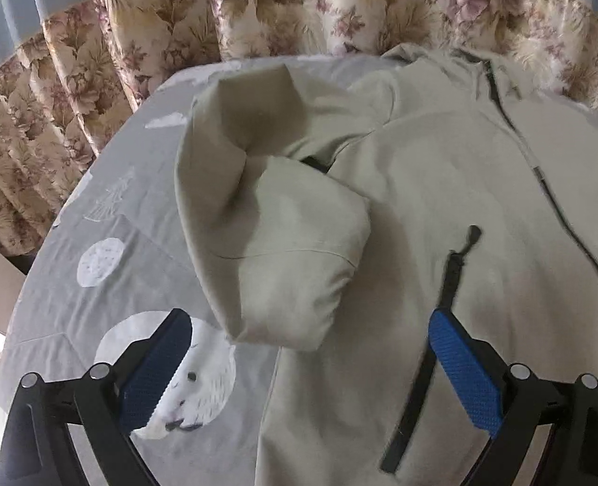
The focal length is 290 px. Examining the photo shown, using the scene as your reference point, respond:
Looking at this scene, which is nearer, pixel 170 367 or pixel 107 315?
pixel 170 367

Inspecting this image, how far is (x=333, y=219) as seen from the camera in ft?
0.524

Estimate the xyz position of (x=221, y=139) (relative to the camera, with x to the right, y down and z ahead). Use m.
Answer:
(-0.059, -0.077, 0.203)

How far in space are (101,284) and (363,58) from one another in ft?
1.630

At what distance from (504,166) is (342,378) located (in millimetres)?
256

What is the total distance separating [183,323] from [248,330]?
0.111 feet

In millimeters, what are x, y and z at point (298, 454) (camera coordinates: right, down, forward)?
(-1, 109, 121)

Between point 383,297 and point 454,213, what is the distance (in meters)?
0.091

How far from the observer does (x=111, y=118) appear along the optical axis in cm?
59.3

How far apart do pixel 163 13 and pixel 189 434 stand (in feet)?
2.138

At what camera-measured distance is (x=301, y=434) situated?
126mm

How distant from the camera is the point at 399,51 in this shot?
37.8cm

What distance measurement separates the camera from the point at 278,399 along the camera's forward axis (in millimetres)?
137

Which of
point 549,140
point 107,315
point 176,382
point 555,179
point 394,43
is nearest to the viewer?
point 176,382

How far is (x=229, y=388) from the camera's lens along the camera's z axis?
0.159 meters

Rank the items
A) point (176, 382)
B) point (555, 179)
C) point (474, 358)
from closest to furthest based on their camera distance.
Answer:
point (474, 358) < point (176, 382) < point (555, 179)

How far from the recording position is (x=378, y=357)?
15.4 centimetres

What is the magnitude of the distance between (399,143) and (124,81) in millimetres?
561

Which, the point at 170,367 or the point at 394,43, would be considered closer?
the point at 170,367

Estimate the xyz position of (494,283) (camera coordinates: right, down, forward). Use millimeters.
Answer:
(132, 29, 164)

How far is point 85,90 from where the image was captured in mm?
484

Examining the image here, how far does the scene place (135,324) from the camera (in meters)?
0.186

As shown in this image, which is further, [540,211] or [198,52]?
[198,52]
